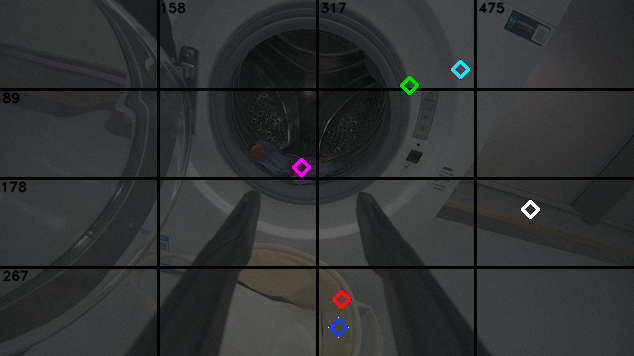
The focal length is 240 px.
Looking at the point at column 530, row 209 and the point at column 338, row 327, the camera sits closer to the point at column 338, row 327.
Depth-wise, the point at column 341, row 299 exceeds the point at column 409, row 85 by 4.3 inches.
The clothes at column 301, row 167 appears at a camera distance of 21.6 inches.
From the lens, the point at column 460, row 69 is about 13.8 inches away.
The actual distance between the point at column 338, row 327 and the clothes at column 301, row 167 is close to 13.0 inches.
